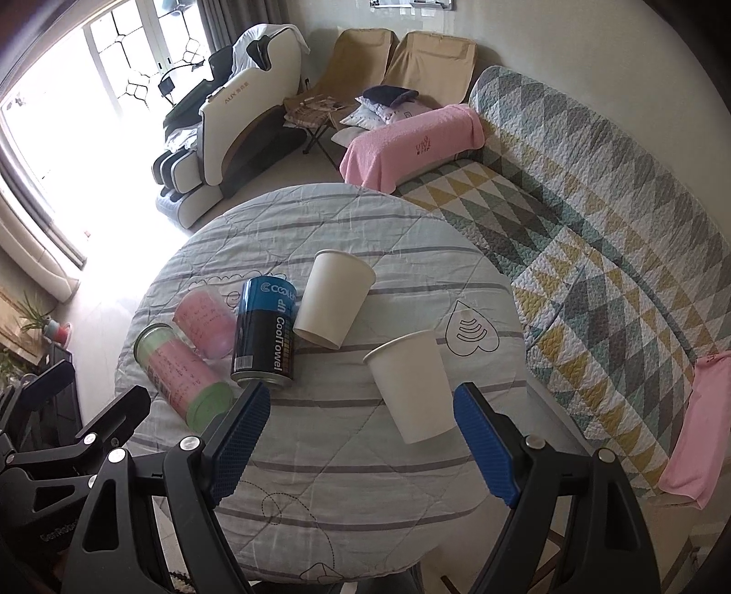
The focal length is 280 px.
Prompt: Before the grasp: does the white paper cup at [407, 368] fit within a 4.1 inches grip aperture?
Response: Yep.

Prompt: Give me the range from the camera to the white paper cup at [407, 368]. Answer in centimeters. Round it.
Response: Roughly 23 centimeters.

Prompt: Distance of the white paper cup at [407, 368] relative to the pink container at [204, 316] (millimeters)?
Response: Roughly 222 millimeters.

